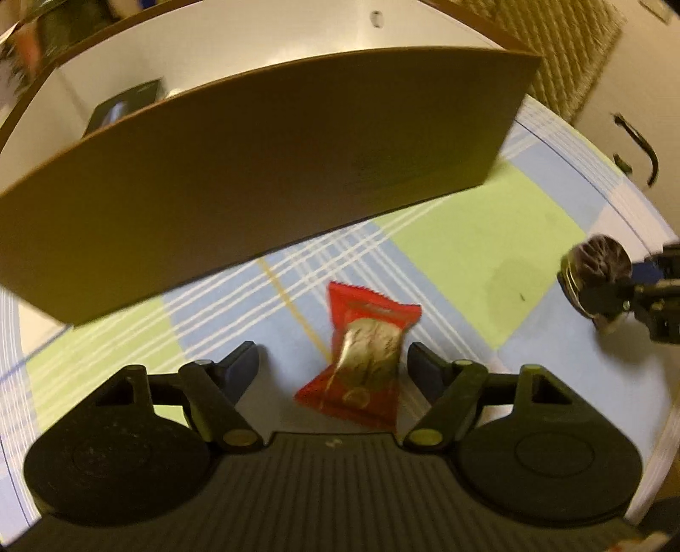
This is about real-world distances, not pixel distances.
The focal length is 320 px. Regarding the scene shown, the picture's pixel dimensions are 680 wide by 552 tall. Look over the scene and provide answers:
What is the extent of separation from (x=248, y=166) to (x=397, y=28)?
0.235 m

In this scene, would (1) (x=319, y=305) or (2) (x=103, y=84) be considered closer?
(1) (x=319, y=305)

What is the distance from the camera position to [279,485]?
0.155 feet

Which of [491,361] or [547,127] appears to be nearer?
[491,361]

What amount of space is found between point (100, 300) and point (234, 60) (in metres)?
0.279

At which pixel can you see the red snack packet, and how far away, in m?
(361, 357), 0.152 m

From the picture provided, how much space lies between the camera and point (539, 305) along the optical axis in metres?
0.177

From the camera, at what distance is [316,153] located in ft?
0.455

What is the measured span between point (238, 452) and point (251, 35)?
1.178ft

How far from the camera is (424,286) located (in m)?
0.186

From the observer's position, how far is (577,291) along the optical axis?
0.166m

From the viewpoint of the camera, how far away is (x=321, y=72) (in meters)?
0.101

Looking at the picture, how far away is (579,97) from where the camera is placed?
0.483 metres

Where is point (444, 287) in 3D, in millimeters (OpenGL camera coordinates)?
(68, -10, -185)

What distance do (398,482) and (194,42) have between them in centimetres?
36.9

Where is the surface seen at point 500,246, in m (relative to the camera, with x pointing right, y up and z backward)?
(0.117, 0.017, -0.199)

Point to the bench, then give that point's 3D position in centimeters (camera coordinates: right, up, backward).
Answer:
(488, 254), at (10.5, 1.1, -19.6)

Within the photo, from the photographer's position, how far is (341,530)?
0.122 ft
